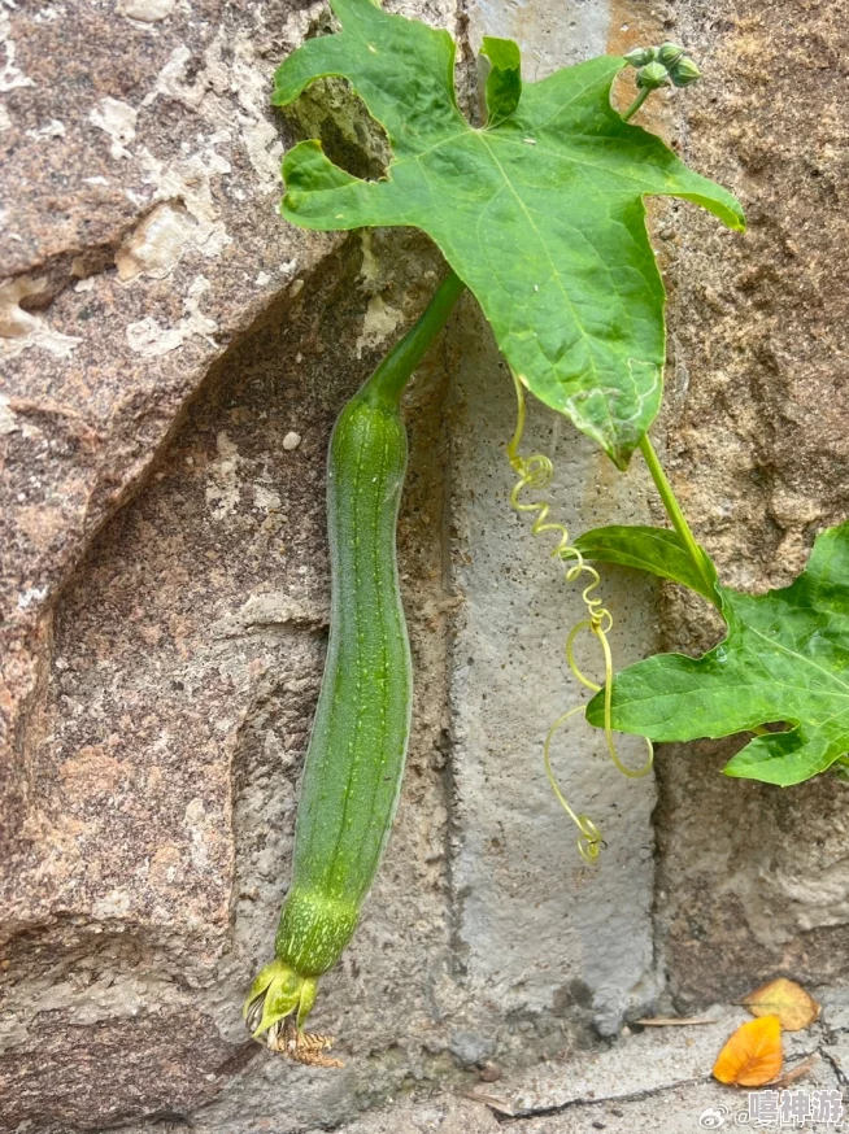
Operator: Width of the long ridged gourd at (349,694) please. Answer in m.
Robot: 0.03 metres
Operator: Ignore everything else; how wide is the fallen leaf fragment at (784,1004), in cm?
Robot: Around 2 centimetres, I'd say.
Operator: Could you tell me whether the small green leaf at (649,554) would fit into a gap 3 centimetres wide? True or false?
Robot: True
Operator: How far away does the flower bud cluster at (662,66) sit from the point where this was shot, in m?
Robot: 0.54 metres.
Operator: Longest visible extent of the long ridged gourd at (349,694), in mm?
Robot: That's around 289 millimetres.
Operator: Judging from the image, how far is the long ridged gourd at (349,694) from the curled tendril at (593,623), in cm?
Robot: 10 centimetres or so.
